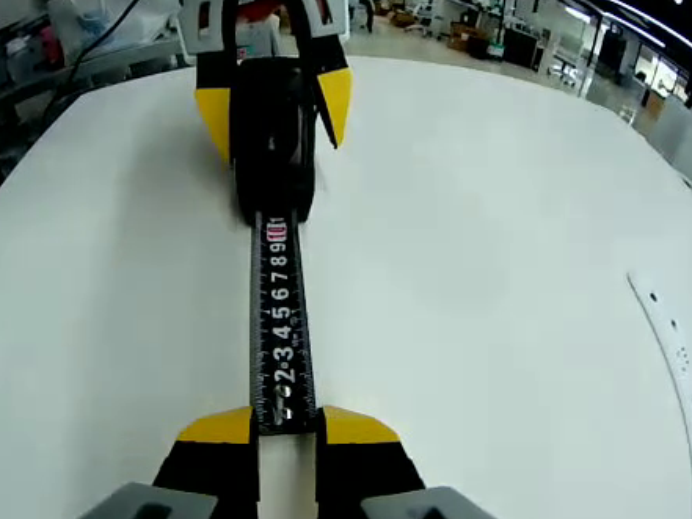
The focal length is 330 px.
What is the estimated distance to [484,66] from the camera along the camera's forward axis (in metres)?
3.270

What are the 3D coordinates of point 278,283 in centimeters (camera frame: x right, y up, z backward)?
(-3.1, -1.1, -15.1)

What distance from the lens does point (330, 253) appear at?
7.24 inches

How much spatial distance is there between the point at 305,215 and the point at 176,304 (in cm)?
8.7

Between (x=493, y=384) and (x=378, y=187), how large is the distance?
0.148 meters

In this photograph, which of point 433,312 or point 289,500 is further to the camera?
point 433,312

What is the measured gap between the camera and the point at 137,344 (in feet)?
0.439

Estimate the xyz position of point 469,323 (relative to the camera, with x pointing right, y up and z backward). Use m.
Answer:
(0.066, -0.033, -0.164)

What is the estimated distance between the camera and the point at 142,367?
127 millimetres

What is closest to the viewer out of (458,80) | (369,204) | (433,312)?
(433,312)

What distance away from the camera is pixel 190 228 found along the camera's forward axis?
0.611 ft

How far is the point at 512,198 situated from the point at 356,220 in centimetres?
13.6

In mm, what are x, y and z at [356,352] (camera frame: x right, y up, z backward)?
(6, -42, -148)

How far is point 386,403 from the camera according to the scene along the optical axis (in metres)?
0.133

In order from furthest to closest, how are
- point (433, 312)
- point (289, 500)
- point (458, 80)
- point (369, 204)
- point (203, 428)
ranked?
point (458, 80)
point (369, 204)
point (433, 312)
point (289, 500)
point (203, 428)

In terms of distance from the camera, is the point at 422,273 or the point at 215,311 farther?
the point at 422,273

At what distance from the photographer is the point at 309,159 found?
172mm

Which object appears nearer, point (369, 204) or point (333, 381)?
point (333, 381)

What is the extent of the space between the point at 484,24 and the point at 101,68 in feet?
15.499

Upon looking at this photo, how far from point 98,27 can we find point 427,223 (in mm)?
1025

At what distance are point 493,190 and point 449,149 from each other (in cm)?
5.9

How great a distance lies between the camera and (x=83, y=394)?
0.111 m

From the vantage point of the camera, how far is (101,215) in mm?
186
